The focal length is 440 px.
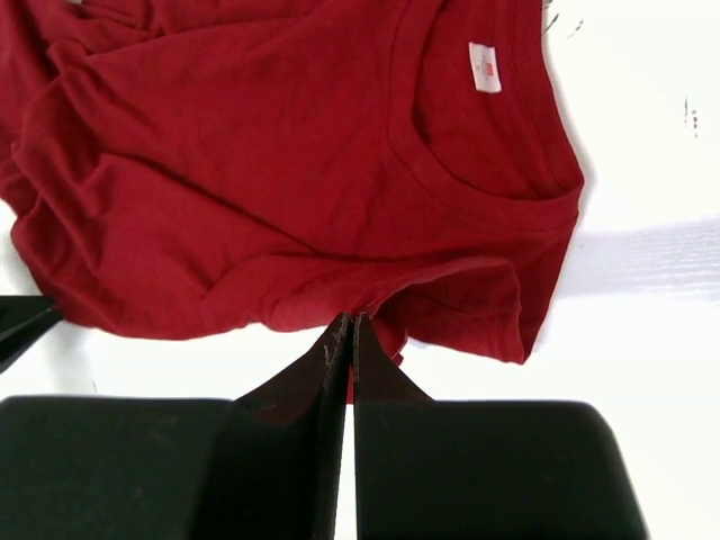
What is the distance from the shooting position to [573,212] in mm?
255

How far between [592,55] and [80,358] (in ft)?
1.84

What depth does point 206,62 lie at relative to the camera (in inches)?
13.11

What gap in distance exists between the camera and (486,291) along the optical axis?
280 mm

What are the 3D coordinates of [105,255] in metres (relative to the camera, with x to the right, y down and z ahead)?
(-0.257, -0.011, 0.425)

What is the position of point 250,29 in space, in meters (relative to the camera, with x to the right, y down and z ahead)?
(-0.085, -0.168, 0.311)

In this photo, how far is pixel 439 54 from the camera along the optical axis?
273 millimetres

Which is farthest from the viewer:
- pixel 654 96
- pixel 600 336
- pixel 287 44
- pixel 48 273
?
pixel 48 273

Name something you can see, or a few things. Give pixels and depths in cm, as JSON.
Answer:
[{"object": "white label", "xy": [484, 66], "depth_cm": 26.4}]

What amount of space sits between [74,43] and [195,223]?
0.629 feet

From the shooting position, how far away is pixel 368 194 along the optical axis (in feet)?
1.01

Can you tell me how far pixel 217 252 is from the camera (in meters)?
0.37

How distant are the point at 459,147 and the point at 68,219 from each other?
366mm

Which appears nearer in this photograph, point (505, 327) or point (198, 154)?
point (505, 327)

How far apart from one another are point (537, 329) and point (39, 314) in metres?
0.47

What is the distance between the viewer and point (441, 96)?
0.28m

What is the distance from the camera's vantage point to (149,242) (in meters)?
0.40
